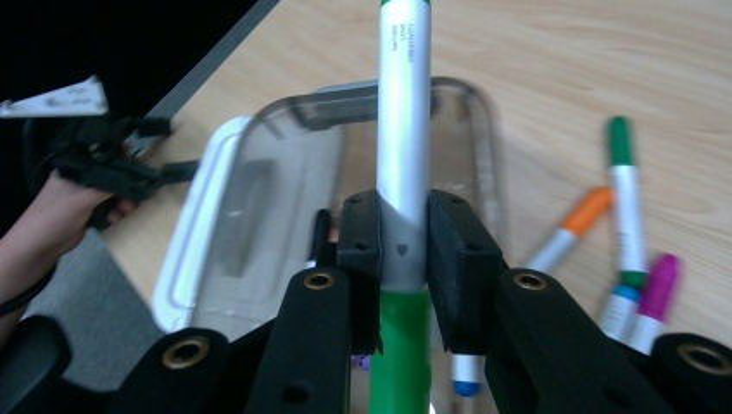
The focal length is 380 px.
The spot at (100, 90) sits 36.6 centimetres from the camera.
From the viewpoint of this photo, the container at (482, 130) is 19.9 centimetres away.
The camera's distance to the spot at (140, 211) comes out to 44.1 centimetres.
